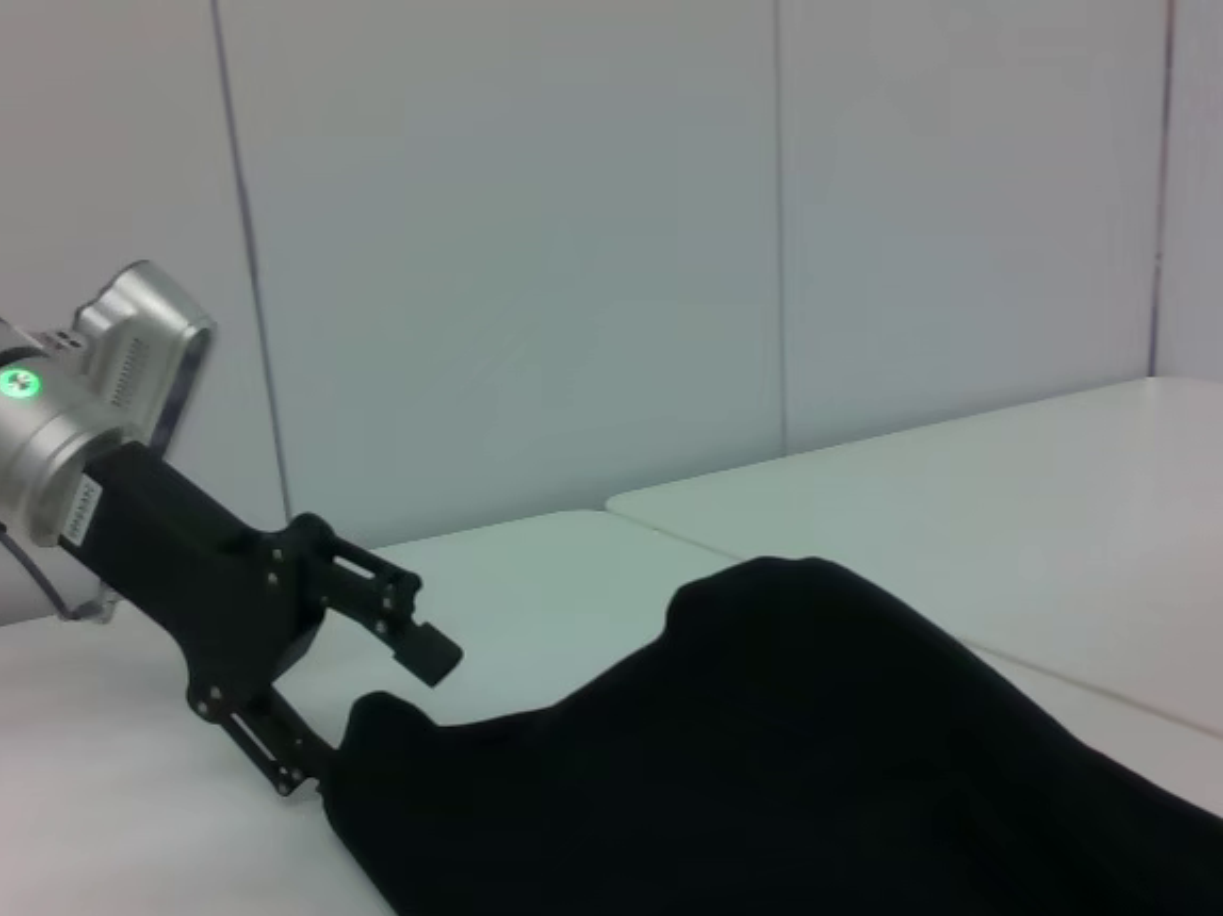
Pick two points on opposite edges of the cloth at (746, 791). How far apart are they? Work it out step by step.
Physical size ≈ 29.2 cm
Edges: (324, 791), (1162, 791)
Apparent size = 1162 − 324 = 838 px
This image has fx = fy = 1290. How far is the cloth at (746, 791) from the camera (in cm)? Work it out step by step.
Depth = focal length × physical size ÷ apparent size = 1290 × 29.2 ÷ 838 = 44.9 cm
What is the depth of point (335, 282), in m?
0.78
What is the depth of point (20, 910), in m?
0.43
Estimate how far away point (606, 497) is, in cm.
91.7
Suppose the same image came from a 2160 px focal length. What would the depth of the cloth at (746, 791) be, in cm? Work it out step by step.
Depth = focal length × physical size ÷ apparent size = 2160 × 29.2 ÷ 838 = 75.3 cm
